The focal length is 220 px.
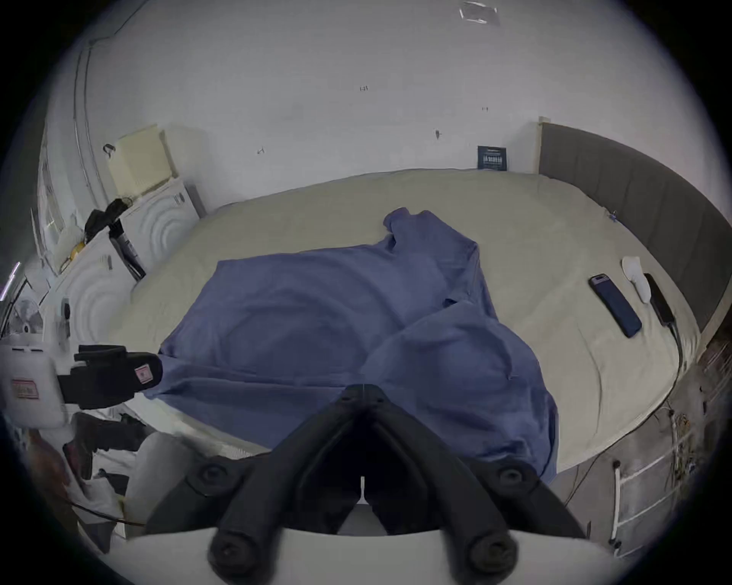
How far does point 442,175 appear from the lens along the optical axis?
83.9 centimetres

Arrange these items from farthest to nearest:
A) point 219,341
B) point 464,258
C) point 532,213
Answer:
point 532,213 > point 464,258 > point 219,341

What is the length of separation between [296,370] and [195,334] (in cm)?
24.8

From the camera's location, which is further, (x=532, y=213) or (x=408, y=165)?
(x=408, y=165)

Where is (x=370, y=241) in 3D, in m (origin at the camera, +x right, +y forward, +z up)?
(0.009, 0.463, 0.112)

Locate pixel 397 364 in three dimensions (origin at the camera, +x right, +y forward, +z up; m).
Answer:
(0.035, 0.231, -0.080)

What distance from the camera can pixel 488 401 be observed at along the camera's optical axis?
17.5 cm

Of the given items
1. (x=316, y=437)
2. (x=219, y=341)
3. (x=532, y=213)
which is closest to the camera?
(x=316, y=437)

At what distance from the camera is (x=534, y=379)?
0.18 m

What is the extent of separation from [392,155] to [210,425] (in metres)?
1.24

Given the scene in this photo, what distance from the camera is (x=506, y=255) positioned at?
364 millimetres

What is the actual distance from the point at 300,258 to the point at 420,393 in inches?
13.91

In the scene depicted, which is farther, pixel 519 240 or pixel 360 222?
pixel 360 222

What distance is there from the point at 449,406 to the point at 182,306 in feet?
1.95

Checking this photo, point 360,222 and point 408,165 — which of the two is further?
point 408,165

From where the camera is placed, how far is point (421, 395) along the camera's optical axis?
0.20 metres

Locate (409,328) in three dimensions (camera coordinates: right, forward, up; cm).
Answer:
(5.3, 26.1, -4.3)

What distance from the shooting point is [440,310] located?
293mm

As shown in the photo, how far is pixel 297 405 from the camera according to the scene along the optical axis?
0.21 m

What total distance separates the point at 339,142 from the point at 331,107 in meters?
0.20

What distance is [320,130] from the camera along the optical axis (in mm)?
910

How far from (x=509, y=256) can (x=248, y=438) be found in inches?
19.98

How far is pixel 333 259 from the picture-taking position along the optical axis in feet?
1.35
